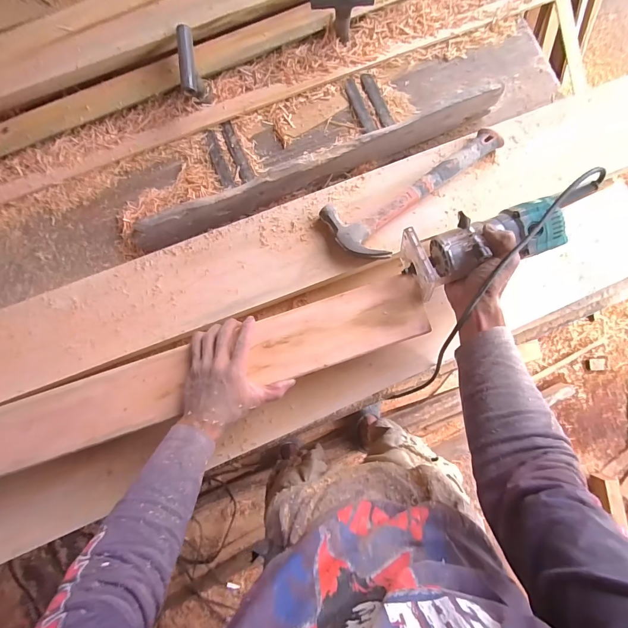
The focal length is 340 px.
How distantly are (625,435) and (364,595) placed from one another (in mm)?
1579

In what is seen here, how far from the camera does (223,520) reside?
132.5 centimetres

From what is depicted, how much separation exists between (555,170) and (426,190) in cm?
23.4

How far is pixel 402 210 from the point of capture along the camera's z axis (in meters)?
0.566

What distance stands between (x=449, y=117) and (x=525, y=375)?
0.458m

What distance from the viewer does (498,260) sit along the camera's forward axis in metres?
0.449

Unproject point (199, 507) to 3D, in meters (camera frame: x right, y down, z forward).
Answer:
(-0.434, 0.734, 1.302)

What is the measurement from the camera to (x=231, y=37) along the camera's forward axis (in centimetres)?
62.4

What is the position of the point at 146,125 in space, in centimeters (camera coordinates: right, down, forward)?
(-32.1, -36.2, 65.8)

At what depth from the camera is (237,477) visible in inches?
52.50

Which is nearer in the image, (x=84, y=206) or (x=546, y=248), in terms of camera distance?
(x=546, y=248)

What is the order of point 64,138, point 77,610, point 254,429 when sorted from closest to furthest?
1. point 77,610
2. point 254,429
3. point 64,138

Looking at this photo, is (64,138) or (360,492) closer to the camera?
(360,492)

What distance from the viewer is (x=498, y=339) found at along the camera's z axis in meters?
0.433

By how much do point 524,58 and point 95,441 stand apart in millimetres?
999

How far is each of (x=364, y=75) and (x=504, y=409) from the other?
0.649 meters

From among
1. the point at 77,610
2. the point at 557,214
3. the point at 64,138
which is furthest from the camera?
the point at 64,138

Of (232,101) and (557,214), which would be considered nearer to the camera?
(557,214)

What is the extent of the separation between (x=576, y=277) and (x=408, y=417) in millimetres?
896

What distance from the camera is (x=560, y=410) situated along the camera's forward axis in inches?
56.40

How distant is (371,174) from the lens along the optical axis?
1.962 ft

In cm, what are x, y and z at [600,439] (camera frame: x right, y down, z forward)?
(114.7, 50.4, 137.4)

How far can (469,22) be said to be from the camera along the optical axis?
26.40 inches
